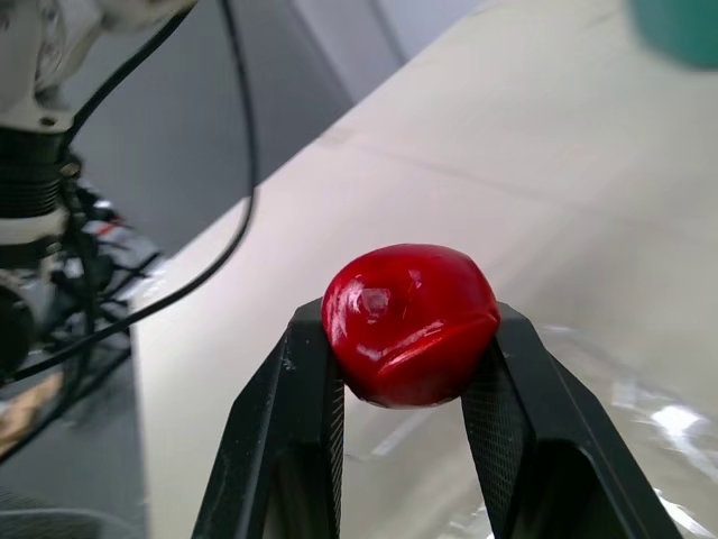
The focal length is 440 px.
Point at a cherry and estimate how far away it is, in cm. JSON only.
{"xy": [408, 323], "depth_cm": 6.7}
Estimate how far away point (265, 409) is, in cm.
6.0
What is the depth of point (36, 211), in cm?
20.6
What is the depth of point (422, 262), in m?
0.072
